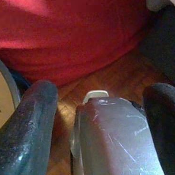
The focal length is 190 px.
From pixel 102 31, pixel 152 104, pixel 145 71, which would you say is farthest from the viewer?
pixel 145 71

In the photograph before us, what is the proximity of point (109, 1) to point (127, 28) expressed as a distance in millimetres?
135

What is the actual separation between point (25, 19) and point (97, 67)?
0.951ft

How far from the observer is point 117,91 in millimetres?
569

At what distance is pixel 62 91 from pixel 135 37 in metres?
0.26

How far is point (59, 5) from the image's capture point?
27.2 cm

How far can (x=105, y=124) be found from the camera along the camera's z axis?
0.507ft

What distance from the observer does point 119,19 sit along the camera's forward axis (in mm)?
401

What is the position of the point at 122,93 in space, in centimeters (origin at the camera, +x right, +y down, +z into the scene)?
(10.3, 1.6, 56.9)

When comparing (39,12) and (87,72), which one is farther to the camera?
(87,72)

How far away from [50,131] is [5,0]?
0.650 feet

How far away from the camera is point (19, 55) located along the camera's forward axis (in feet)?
1.06

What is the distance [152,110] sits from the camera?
9.3 centimetres

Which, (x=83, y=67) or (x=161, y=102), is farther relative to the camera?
(x=83, y=67)

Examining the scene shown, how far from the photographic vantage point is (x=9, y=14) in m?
0.24

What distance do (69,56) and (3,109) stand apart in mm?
168

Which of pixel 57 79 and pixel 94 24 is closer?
pixel 94 24

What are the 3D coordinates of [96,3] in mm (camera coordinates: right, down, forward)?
(15, -140, 313)

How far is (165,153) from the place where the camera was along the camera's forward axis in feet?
0.27

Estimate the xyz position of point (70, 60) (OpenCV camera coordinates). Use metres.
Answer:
(-0.038, -0.060, 0.426)

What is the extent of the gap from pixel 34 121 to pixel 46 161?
0.02m

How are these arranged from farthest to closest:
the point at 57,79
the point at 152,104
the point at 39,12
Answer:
the point at 57,79 > the point at 39,12 > the point at 152,104

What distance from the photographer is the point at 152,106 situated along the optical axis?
0.303ft
